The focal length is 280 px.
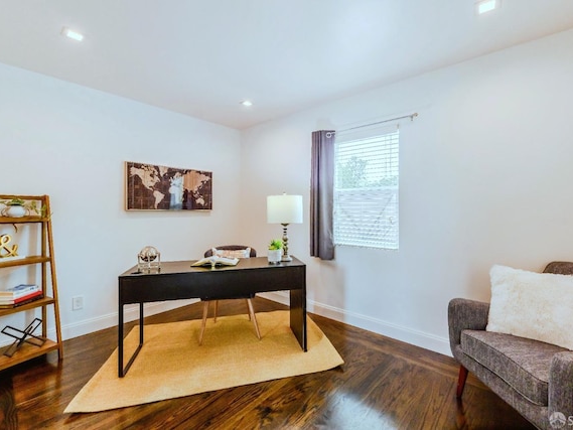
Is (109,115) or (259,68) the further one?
(109,115)

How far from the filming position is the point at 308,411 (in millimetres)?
1671

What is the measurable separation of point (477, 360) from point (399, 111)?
2075 millimetres

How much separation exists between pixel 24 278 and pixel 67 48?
6.39 feet

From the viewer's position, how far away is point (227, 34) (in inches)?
75.6

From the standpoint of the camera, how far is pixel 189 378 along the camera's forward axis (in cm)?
201

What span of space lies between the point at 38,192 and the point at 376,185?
312cm

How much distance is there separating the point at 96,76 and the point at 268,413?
3.05 metres

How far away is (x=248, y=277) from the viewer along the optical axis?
7.42 feet

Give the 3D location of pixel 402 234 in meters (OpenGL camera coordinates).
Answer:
(1.09, -0.18, -2.56)

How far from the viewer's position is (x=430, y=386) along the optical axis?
6.20 ft

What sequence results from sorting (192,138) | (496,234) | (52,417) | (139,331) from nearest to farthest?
(52,417), (496,234), (139,331), (192,138)

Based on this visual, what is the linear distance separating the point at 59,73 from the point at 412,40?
9.68 feet

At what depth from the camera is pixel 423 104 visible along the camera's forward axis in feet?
7.98

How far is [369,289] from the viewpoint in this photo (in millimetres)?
2788

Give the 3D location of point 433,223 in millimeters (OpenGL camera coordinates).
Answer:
(1291, -70, -2380)

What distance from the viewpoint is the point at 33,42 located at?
6.77 feet

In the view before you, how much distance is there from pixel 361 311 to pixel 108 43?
3.15 metres

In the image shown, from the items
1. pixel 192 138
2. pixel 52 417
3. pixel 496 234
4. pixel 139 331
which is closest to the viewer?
pixel 52 417

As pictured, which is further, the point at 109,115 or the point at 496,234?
the point at 109,115

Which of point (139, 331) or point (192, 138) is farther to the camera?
point (192, 138)

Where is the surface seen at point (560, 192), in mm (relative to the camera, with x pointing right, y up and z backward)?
(1884, 153, -1840)

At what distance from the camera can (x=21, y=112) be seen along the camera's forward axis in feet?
8.07
